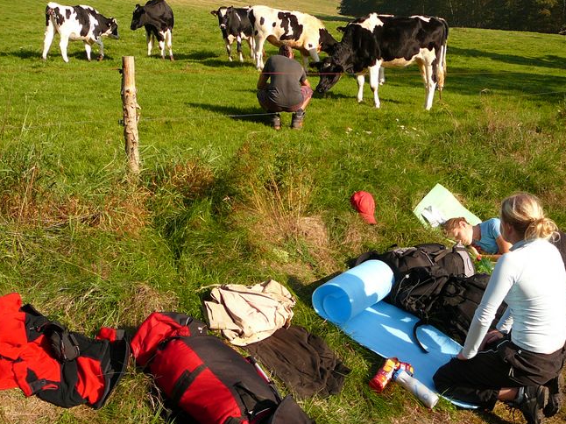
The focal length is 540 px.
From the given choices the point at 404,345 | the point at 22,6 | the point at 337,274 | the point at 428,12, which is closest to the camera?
the point at 404,345

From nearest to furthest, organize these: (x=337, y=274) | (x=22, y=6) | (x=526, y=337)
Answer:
1. (x=526, y=337)
2. (x=337, y=274)
3. (x=22, y=6)

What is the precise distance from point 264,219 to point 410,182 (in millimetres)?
2791

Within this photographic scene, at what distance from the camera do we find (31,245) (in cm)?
490

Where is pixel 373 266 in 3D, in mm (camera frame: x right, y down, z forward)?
(938, 565, 5634)

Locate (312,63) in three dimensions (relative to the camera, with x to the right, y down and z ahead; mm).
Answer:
(739, -3741, 13537)

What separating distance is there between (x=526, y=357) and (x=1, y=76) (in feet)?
41.4

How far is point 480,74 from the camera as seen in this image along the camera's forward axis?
19003 mm

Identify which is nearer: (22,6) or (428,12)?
(22,6)

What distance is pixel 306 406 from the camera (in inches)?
163

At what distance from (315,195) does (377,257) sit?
1303 millimetres

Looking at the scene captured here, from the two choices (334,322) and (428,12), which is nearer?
(334,322)

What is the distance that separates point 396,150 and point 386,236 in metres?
2.33

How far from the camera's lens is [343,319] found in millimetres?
5265

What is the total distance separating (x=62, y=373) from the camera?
386cm

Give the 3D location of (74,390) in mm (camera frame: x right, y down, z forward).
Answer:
(-1446, 1232, 3805)

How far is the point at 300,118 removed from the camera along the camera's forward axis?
9.69 metres

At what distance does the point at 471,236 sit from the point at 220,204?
3180 millimetres

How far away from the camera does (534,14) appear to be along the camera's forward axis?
52.9m

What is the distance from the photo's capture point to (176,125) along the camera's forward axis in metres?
9.33

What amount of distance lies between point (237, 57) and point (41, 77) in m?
7.05

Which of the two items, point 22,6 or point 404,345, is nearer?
point 404,345

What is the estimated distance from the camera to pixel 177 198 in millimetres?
6030
